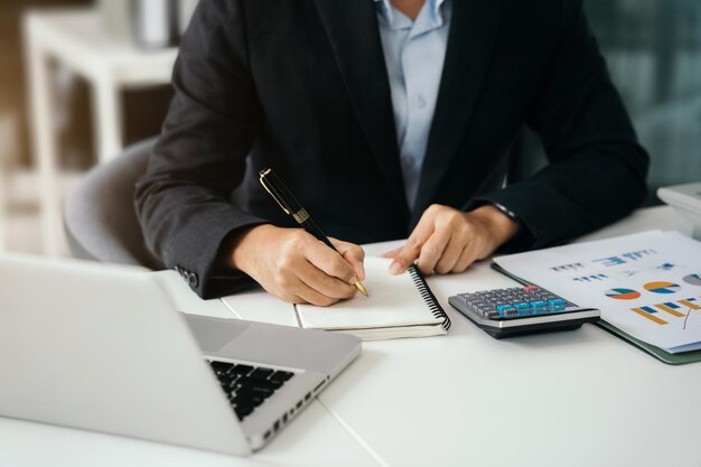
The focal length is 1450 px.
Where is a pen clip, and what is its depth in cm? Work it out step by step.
Pixel: (270, 190)
Opposite edges: (261, 171), (288, 214)
Span in pixels = sqrt((288 - 261)**2 + (214 - 171)**2) = 51 px
Actual span ~ 4.6 cm
Distance = focal length * actual span / span in pixels = 1450 * 4.6 / 51 = 130.8 cm
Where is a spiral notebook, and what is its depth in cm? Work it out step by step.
Pixel: (382, 307)
Opposite edges: (297, 315), (438, 302)
Span in pixels = sqrt((438 - 297)**2 + (315 - 302)**2) = 142 px
Actual span ~ 12.6 cm
Distance = focal length * actual span / span in pixels = 1450 * 12.6 / 142 = 128.7 cm
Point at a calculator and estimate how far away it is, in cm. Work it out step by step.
Pixel: (521, 311)
Opposite edges: (448, 301), (600, 316)
Span in pixels = sqrt((600 - 448)**2 + (316 - 301)**2) = 153 px
Actual span ~ 13.3 cm
Distance = focal length * actual span / span in pixels = 1450 * 13.3 / 153 = 126.0 cm
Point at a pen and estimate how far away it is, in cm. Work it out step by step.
Pixel: (296, 211)
Opposite edges: (261, 171), (368, 296)
Span in pixels = sqrt((368 - 261)**2 + (296 - 171)**2) = 165 px
Actual span ~ 15.3 cm
Distance = focal length * actual span / span in pixels = 1450 * 15.3 / 165 = 134.5 cm
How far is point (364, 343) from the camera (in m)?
1.251
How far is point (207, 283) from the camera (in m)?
1.366
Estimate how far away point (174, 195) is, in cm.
153.2
